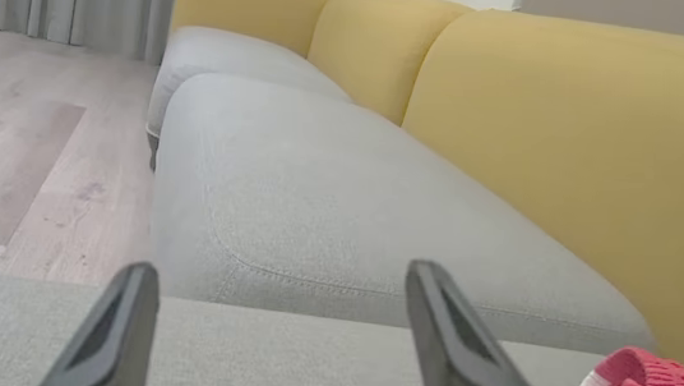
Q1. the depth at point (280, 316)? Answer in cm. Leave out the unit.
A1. 42.1

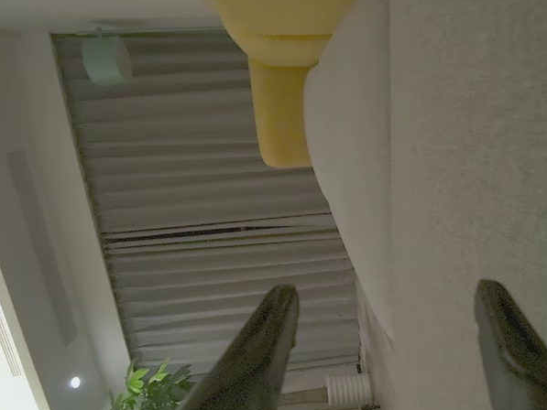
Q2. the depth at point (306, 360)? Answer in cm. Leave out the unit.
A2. 413.5

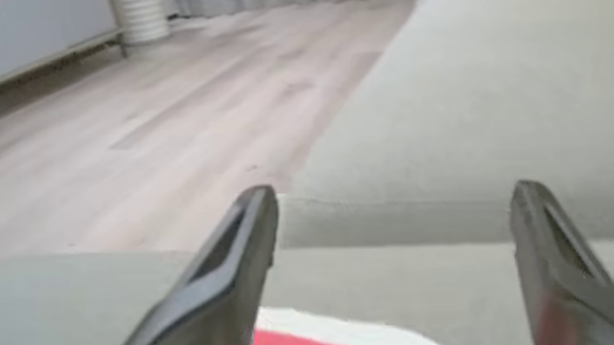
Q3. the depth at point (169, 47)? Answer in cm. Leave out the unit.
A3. 320.7

